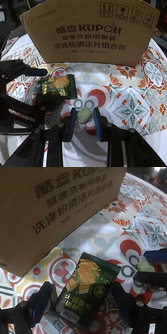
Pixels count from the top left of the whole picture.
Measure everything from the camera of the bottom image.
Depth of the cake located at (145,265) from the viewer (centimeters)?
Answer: 11.7 centimeters
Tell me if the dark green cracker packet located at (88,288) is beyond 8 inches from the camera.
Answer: no
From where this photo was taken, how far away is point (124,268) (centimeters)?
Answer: 12.9 centimeters
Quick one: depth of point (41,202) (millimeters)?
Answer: 74 millimeters
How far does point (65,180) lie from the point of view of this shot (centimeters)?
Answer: 7.4 centimeters
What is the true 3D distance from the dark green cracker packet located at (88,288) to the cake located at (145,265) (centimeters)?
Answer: 7.8 centimeters
